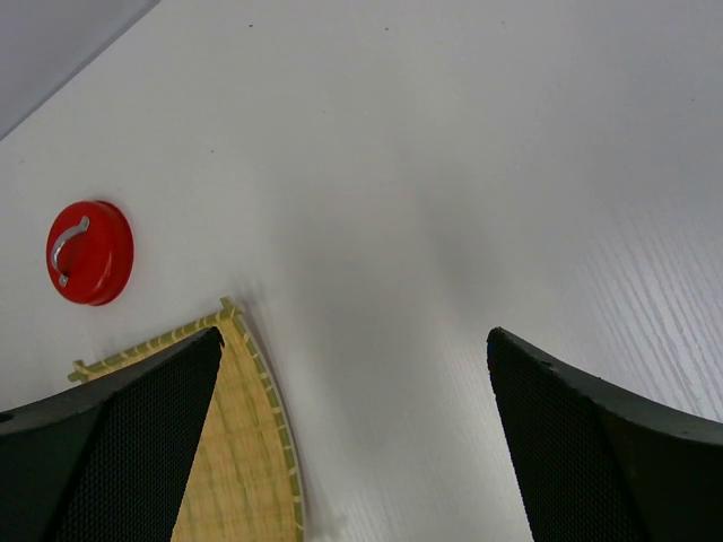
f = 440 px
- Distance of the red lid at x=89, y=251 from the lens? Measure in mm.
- 434 millimetres
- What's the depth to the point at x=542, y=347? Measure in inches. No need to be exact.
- 11 inches
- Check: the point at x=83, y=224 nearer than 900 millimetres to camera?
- yes
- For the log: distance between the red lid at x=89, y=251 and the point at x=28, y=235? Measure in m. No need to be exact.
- 0.14 metres
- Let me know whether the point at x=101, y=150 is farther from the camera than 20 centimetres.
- yes
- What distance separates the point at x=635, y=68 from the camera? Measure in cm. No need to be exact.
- 27 centimetres
